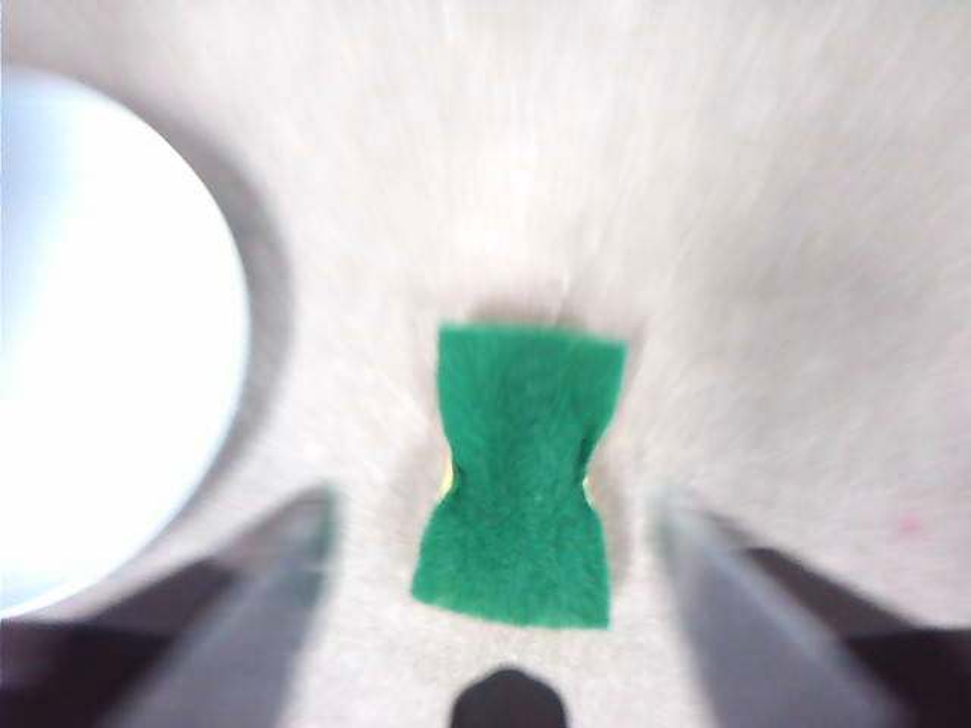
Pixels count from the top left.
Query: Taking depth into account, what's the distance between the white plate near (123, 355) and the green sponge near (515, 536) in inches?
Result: 6.6 inches
